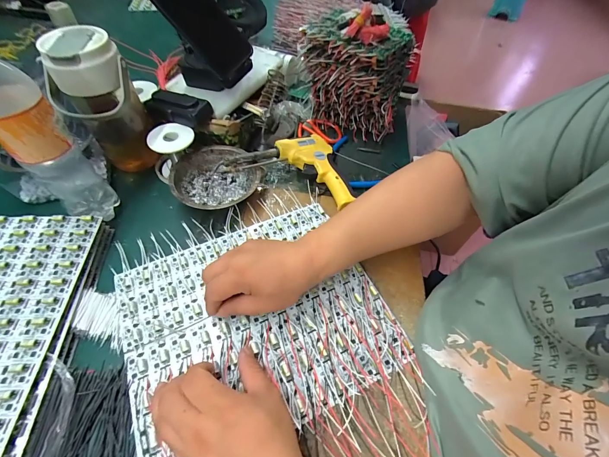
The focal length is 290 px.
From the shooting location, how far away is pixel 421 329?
32.1 centimetres

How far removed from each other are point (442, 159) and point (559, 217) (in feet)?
0.413

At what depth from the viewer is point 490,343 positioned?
0.265 meters

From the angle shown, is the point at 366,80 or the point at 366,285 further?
the point at 366,80

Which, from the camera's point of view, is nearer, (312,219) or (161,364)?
(161,364)

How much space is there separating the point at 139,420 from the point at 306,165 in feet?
1.210

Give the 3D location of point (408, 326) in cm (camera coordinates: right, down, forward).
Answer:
(12.4, 11.7, 34.7)

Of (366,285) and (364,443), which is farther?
(366,285)

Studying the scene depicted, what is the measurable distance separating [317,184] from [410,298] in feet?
0.711

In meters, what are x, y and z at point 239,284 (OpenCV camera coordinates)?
(-0.065, 0.056, 0.290)

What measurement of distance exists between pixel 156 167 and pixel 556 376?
1.765 ft

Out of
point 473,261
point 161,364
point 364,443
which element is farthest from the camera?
point 473,261

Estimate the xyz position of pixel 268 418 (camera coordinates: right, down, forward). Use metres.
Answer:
(-0.030, 0.155, 0.236)

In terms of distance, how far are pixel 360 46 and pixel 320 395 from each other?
46.5 cm

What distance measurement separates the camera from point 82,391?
0.953ft

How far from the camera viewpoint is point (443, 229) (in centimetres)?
33.2

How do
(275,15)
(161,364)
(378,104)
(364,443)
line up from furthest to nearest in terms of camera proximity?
(275,15)
(378,104)
(161,364)
(364,443)

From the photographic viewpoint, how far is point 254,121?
479mm

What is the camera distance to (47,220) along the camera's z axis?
376 mm

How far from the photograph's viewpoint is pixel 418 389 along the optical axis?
0.992ft

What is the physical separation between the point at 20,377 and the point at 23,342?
3.5cm

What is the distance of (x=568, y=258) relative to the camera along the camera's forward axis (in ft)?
0.685

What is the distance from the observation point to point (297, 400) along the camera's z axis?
29.2cm
